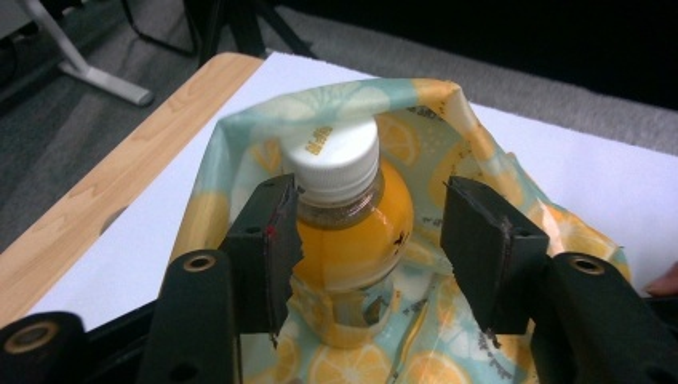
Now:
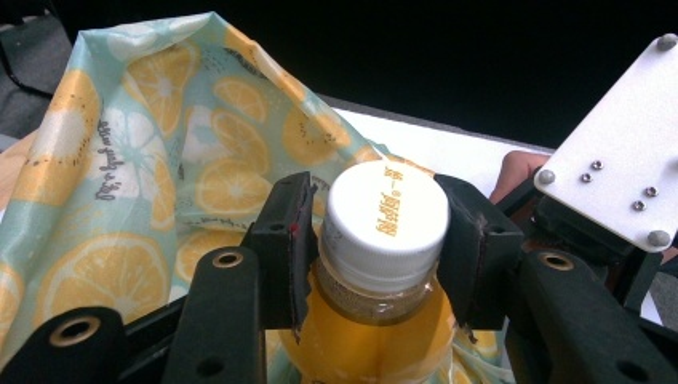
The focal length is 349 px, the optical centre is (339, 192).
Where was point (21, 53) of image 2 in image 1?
[140, 1]
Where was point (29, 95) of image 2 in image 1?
[146, 43]
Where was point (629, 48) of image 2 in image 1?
out of view
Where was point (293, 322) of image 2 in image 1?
on the gripper
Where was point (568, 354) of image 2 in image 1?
on the gripper
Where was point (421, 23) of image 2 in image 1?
out of view
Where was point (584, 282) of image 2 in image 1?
on the gripper
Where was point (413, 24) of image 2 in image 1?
out of view
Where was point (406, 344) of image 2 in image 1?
out of view
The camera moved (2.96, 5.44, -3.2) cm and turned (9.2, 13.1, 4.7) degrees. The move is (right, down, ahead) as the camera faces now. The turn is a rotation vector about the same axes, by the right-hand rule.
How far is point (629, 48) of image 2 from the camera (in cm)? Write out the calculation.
In image 1: out of view, so can't triangulate
Estimated depth ≈ 94.1 cm
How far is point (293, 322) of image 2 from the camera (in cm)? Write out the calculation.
In image 1: it moves with the camera, so can't triangulate
Estimated depth ≈ 8.0 cm
